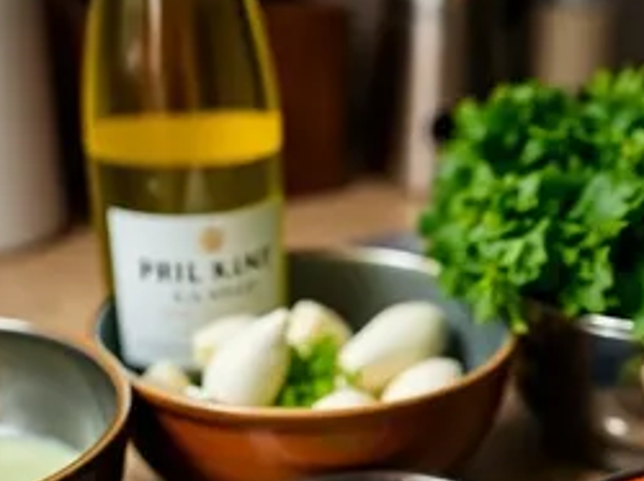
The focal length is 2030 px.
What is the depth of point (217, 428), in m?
0.749
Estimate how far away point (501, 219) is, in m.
0.785
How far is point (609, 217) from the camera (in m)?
0.770
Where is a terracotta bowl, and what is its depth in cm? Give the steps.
Position in the image: (343, 433)
Edges: (142, 453), (508, 340)
Size in the image = √((508 - 142)² + (453 - 340)²) = 383 px
Actual size ≈ 14.4 cm
Distance = focal length × actual size / size in the image = 2030 × 14.4 / 383 = 76.3 cm
